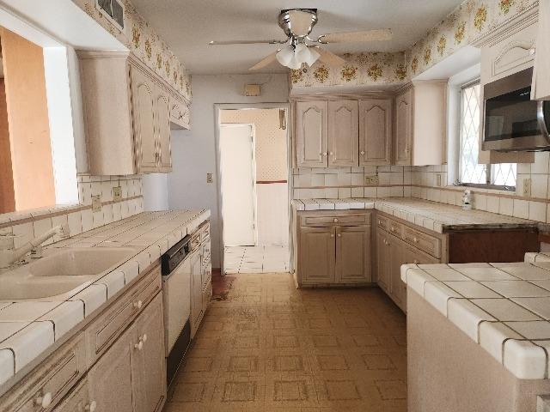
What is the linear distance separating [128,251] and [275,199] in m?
4.51

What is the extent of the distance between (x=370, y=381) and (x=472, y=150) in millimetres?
2235

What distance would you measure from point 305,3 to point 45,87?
1774 millimetres

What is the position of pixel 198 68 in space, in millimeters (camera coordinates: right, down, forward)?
(-835, -1515, 4227)

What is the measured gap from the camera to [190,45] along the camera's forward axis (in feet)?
11.5

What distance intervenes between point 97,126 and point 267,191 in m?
3.90

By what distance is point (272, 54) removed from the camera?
2693mm

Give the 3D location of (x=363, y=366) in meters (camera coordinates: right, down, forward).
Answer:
(0.56, 1.03, 2.47)

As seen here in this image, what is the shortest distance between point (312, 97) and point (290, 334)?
8.10 ft

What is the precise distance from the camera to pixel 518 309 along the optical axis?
3.03 ft

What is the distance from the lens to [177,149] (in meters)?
4.60

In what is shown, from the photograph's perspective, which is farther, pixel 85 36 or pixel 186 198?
pixel 186 198

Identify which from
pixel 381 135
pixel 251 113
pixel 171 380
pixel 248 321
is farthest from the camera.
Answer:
pixel 251 113

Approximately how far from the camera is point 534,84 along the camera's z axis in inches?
46.4

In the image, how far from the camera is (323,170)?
4.50 m

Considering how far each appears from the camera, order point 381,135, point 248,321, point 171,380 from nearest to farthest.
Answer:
point 171,380, point 248,321, point 381,135

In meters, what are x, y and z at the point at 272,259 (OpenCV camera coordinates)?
(-0.03, 0.76, 5.46)

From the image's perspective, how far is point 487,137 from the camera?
2.10m

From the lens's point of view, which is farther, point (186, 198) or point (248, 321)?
point (186, 198)

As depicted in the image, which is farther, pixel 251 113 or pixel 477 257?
pixel 251 113

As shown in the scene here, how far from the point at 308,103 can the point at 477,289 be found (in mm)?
3366

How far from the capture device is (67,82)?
238 cm

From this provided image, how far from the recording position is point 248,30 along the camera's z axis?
3135 millimetres
